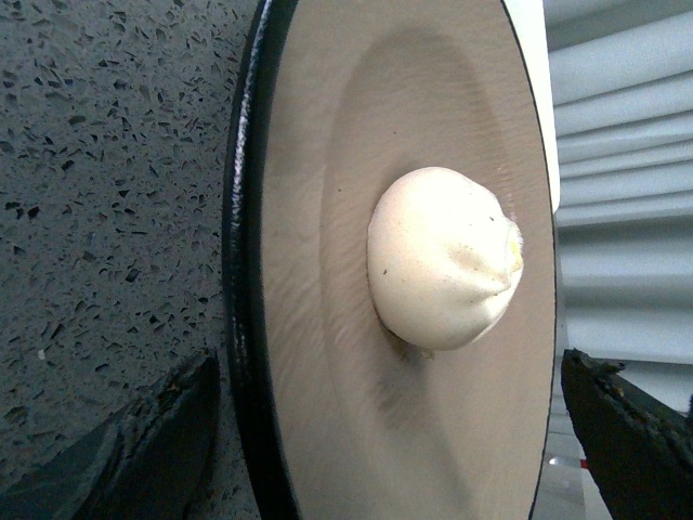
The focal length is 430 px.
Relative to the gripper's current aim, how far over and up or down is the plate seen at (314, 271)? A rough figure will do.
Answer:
14 mm to the left, then 28 mm up
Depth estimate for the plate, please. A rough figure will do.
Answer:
~82 mm
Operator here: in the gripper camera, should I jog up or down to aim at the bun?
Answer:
up
